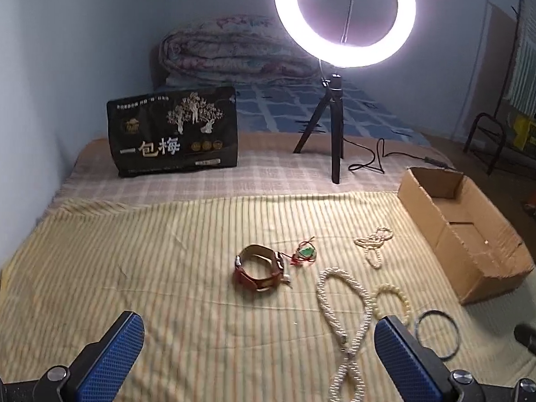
Which direction should the brown leather watch near 250,252 be nudged, right or left, to bring it sideways toward the black tripod near 334,87 in the picture? Answer: Right
When the black tripod near 334,87 is pulled away from the brown leather watch near 250,252, which side of the black tripod near 334,87 goes last, left or right? Answer: Left
In pixel coordinates with the origin at the top-left and y increasing downward, which has the larger y value: the black tripod near 334,87 or the brown leather watch near 250,252? Answer: The brown leather watch
